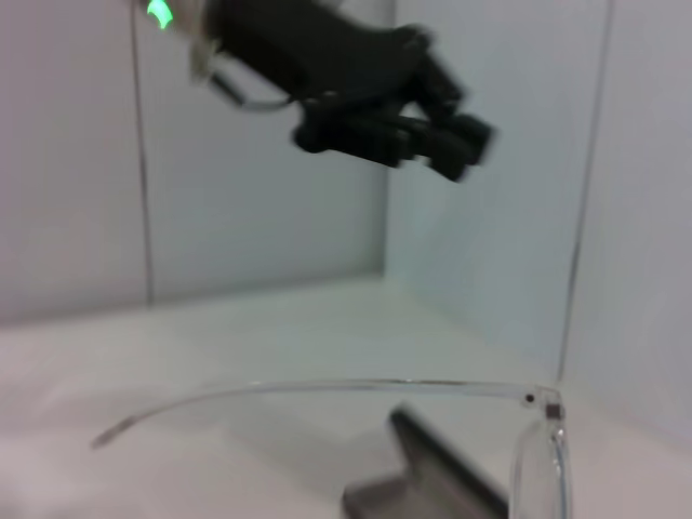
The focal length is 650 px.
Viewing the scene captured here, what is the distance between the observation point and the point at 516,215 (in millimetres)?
750

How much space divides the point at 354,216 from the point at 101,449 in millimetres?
527

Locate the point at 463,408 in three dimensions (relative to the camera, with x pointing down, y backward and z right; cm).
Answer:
(15.5, -69.3, 11.6)

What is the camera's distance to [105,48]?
0.787 metres

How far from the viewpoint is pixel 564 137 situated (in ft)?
2.211

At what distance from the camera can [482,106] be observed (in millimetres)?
771

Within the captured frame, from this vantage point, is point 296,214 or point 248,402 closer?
point 248,402

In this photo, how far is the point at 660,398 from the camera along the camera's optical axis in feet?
2.040

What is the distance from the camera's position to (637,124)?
60.0 cm

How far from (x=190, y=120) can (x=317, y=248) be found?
0.889 ft

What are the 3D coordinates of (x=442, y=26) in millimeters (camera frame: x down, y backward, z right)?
(-290, -813, 110)

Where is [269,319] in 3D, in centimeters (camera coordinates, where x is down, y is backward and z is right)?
(8.0, -89.8, -11.5)

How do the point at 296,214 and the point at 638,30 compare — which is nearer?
the point at 638,30

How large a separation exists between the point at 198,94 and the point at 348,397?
0.430 m

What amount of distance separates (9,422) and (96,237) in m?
0.276

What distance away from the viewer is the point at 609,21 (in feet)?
2.000

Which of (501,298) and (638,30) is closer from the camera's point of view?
(638,30)

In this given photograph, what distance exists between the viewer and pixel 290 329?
86.9 cm

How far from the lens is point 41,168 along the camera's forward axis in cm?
78.5

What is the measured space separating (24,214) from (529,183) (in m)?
0.593

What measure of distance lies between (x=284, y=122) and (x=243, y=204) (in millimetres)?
129
